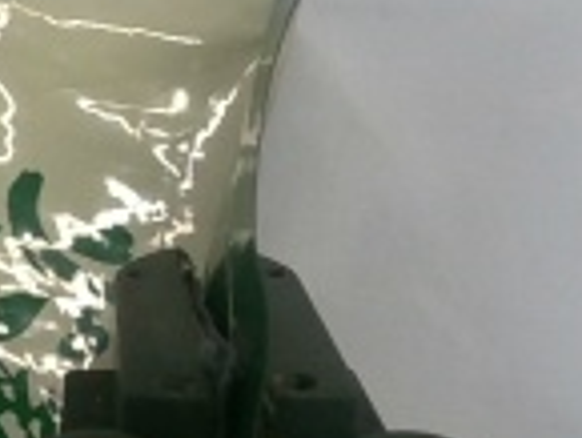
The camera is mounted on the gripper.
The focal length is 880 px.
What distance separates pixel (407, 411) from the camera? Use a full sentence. The distance from the camera to pixel (407, 411) is 0.119 m.
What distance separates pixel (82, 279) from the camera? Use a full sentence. The distance from the camera to pixel (82, 279) is 0.116 m.
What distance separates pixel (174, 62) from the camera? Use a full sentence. The distance from the camera to pixel (174, 62) is 0.131 m.
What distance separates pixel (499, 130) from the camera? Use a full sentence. The distance from the camera to pixel (499, 130) is 0.137 m.
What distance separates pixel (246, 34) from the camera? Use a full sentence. The distance from the camera to pixel (246, 34) is 0.135 m.
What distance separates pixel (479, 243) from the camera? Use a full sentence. The distance from the camera to pixel (479, 243) is 0.129 m.
